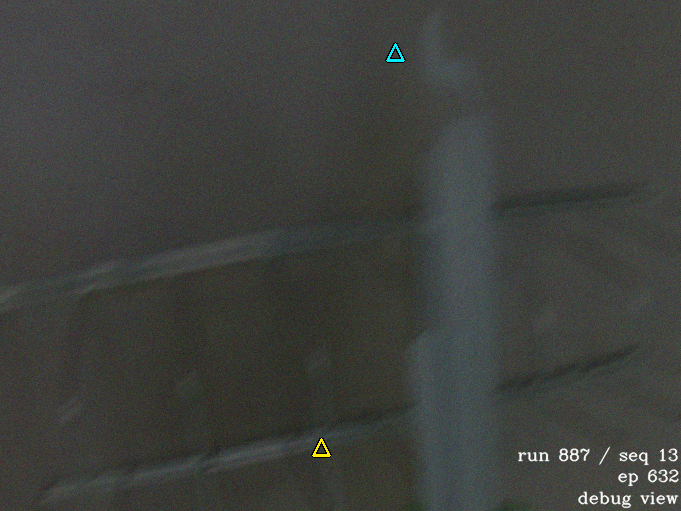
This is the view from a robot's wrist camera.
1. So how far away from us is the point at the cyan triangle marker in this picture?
27.6 centimetres
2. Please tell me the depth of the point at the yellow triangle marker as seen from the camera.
30.4 centimetres
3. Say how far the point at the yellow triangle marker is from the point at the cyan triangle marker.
17.5 centimetres
